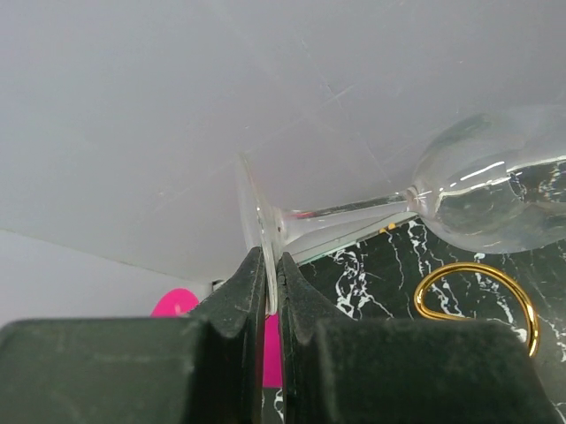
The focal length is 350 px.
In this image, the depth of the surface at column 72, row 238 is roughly 472 mm.
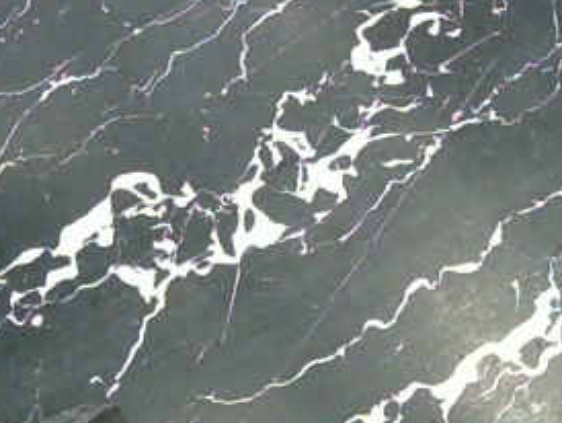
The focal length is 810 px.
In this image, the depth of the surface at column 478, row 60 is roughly 330 mm.
